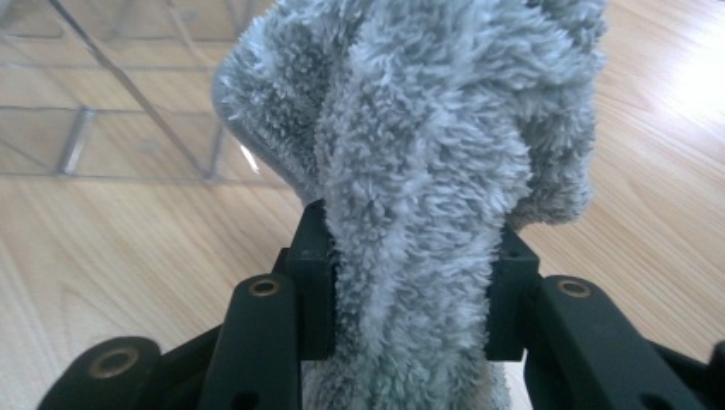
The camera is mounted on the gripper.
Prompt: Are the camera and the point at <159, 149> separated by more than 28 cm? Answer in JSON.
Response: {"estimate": false}

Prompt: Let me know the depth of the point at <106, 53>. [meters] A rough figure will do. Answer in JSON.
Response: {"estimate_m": 0.23}

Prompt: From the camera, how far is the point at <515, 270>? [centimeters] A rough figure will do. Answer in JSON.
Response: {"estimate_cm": 7}

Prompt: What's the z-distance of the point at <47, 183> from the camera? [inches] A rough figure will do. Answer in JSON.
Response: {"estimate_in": 7}

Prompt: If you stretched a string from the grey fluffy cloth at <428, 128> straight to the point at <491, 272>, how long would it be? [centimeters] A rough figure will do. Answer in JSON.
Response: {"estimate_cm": 3}

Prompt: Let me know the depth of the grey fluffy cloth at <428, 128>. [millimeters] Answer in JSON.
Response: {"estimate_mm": 66}

